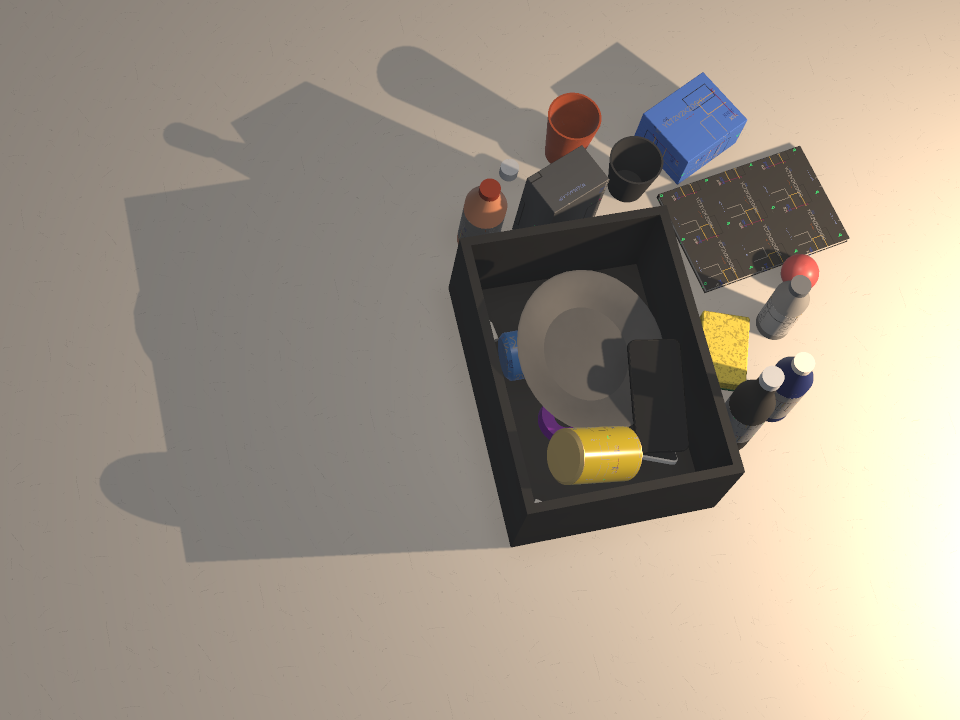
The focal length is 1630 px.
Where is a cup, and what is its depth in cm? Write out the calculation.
Pixel: (633, 167)
Edge pixels: (635, 136), (635, 200)
Apparent span = 200 - 136 = 64 px
Real span: about 9.5 cm
Distance from the camera = focal length * real span / apparent span = 1630 * 9.5 / 64 = 242.0 cm
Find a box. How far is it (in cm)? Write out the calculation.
Pixel: (692, 127)
Edge pixels: (659, 149), (728, 99)
Apparent span = sqrt((728 - 659)^2 + (149 - 99)^2) = 85 px
Real span: about 13.2 cm
Distance from the camera = focal length * real span / apparent span = 1630 * 13.2 / 85 = 253.1 cm
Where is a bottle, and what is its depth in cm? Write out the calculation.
Pixel: (483, 210)
Edge pixels: (463, 208), (503, 218)
Apparent span = sqrt((503 - 463)^2 + (218 - 208)^2) = 41 px
Real span: about 5.8 cm
Distance from the camera = focal length * real span / apparent span = 1630 * 5.8 / 41 = 230.6 cm
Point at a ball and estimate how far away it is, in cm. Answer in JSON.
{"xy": [800, 268], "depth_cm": 240.7}
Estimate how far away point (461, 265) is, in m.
2.26
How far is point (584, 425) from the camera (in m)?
2.19
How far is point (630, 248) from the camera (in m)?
2.38
